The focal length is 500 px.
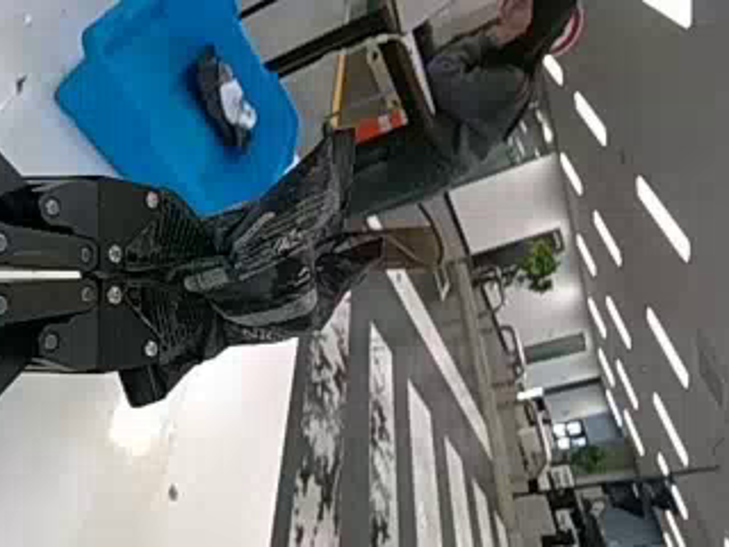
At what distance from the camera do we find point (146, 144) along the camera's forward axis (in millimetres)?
390

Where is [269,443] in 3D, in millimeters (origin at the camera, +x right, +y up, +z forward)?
(-100, -180, 523)

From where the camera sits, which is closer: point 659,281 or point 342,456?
point 342,456

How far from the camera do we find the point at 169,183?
16.38 inches

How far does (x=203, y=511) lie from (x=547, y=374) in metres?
8.151

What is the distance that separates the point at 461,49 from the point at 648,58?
12.154 feet

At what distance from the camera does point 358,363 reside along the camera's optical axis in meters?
3.006

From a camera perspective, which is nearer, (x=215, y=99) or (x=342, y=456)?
(x=215, y=99)

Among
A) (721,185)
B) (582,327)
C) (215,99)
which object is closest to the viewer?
(215,99)

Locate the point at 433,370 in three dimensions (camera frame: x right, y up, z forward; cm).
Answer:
(67.2, -93.9, 479.6)

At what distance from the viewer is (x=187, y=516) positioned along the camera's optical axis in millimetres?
388

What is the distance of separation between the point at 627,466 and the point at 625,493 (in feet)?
3.101

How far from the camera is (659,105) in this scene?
433.3 centimetres

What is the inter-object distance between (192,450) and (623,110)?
5.843 meters

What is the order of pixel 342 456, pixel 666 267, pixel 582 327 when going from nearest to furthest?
pixel 342 456
pixel 666 267
pixel 582 327

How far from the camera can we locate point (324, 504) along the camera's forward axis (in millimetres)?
2103

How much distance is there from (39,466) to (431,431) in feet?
12.720

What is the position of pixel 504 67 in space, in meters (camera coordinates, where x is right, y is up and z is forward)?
(0.434, 0.640, 1.522)

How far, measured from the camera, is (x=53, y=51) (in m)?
0.394

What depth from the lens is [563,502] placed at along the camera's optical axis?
21.969 ft

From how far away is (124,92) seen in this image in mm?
356

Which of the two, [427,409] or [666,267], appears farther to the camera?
[666,267]

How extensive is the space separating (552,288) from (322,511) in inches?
271.56
